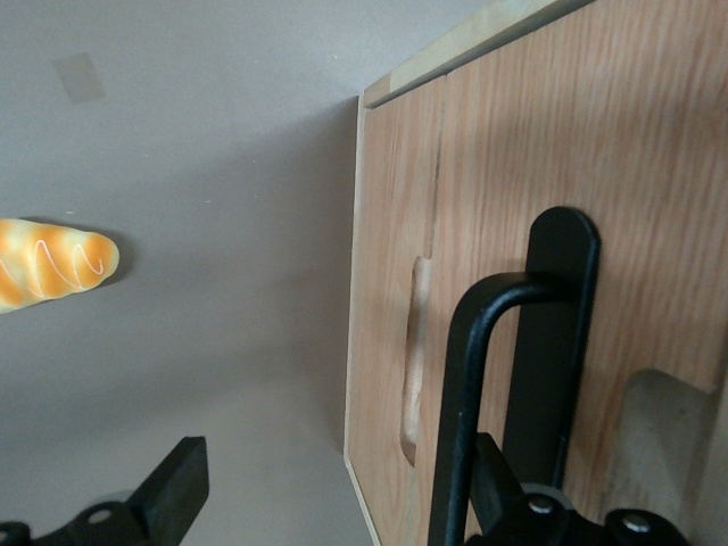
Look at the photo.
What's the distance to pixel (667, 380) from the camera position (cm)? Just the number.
10.3
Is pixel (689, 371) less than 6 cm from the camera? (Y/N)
N.
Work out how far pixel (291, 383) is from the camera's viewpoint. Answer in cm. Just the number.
39.9
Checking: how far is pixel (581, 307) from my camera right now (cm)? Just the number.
12.5
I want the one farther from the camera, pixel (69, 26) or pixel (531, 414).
pixel (69, 26)
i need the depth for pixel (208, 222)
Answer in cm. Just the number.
34.9
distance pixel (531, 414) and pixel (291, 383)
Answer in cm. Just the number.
28.6
